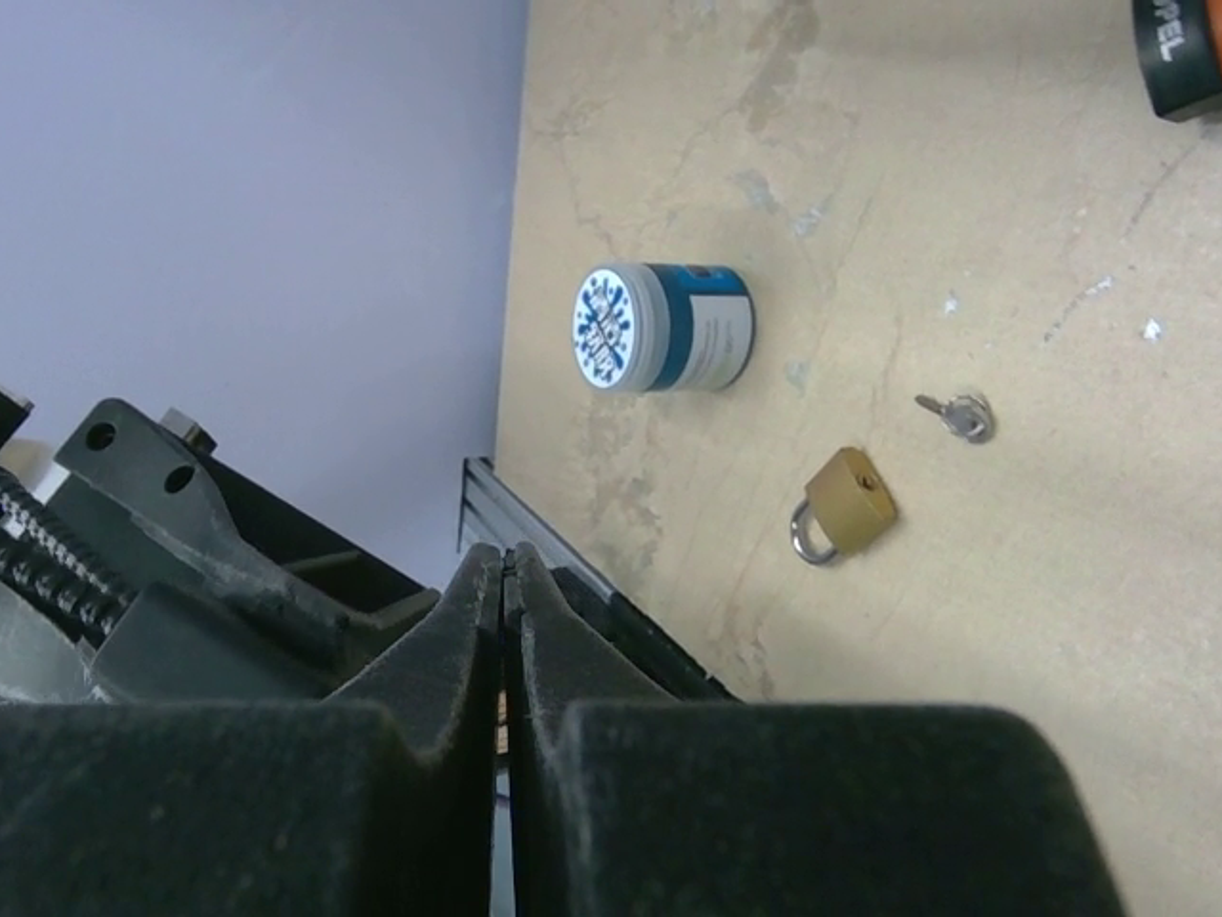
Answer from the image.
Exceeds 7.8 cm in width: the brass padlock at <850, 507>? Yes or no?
no
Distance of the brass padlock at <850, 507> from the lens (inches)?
Somewhere near 14 in.
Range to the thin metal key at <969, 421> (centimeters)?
Looks like 31 cm.
